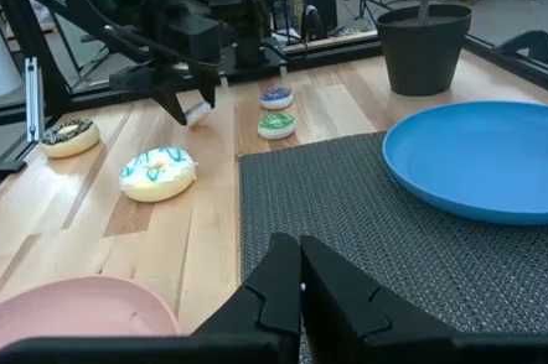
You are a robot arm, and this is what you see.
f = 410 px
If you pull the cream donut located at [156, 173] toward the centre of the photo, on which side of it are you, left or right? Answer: right
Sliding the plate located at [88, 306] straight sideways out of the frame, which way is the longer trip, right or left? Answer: right
